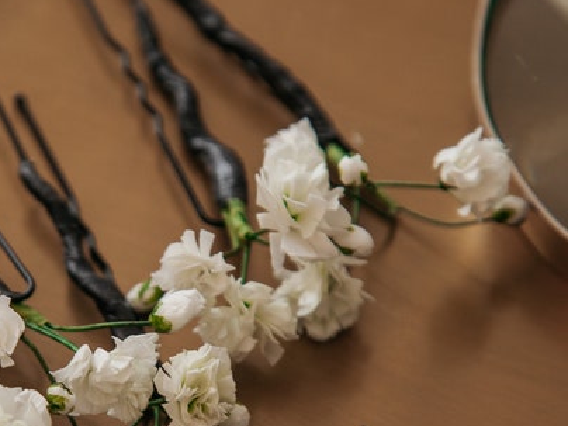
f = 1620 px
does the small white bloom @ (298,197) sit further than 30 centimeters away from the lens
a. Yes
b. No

b

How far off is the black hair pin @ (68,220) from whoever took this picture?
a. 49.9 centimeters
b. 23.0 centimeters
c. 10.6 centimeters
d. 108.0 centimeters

b

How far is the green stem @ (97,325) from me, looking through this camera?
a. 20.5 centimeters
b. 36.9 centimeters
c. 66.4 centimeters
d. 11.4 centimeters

a

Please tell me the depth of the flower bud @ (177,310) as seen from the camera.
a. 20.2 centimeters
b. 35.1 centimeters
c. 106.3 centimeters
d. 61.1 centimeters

a

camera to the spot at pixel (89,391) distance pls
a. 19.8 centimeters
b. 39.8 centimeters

a

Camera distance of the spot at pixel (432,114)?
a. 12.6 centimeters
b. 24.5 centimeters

b

